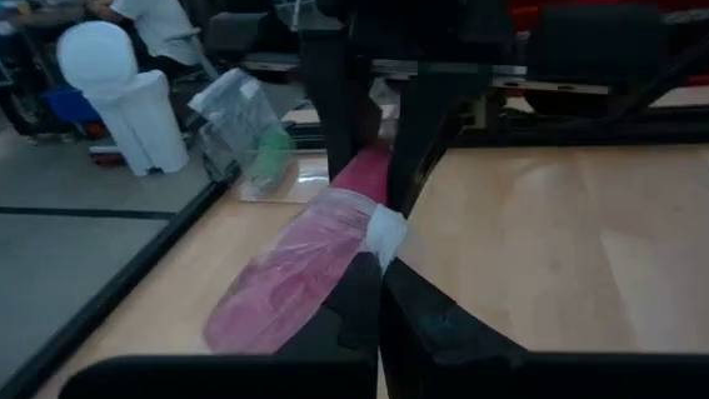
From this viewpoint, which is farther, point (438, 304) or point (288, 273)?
point (288, 273)

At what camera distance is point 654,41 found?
0.424 ft

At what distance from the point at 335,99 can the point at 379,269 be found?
101 millimetres

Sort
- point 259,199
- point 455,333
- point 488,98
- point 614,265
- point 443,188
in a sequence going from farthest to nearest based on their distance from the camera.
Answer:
point 259,199, point 443,188, point 614,265, point 488,98, point 455,333

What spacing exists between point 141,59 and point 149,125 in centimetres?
51.0

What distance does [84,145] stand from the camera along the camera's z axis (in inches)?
126.78

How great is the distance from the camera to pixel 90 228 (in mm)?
2106

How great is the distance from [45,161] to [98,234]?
5.197 ft

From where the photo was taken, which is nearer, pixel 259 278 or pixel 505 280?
pixel 259 278

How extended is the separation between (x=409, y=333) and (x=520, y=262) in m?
0.349

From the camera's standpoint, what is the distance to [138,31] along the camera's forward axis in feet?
7.957

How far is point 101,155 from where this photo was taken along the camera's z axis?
2.774 meters

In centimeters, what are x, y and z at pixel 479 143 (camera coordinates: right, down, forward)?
(17.6, -7.9, 57.7)

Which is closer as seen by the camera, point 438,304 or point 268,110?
point 438,304

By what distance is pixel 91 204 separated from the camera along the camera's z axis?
7.675ft

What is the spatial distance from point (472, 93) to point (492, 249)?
0.928ft

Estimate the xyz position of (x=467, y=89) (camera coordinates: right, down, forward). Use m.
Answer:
(0.042, -0.041, 0.153)

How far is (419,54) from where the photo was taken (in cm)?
17.1

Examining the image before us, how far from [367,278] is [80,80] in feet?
8.518

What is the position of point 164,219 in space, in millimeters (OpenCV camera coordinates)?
(-992, 105, 2071)

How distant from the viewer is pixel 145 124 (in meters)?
2.314

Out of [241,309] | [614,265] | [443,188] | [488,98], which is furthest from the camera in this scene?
[443,188]

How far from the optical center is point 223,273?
0.439 m
